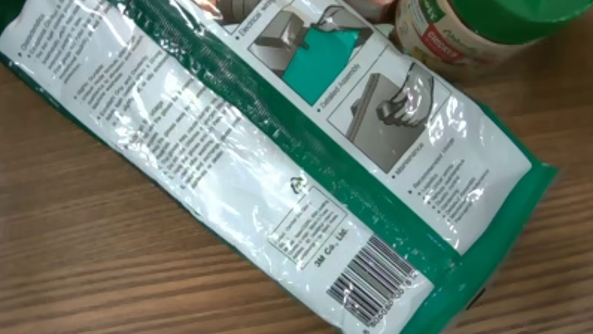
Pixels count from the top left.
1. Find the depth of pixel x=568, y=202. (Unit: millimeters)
289 millimeters
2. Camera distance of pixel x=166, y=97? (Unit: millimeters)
219 millimeters
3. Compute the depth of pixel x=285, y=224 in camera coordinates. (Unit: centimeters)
22.4 centimeters
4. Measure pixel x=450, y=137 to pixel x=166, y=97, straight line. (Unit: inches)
5.3 inches
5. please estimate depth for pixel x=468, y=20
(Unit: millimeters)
217 millimeters
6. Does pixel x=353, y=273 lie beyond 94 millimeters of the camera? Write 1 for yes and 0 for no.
1
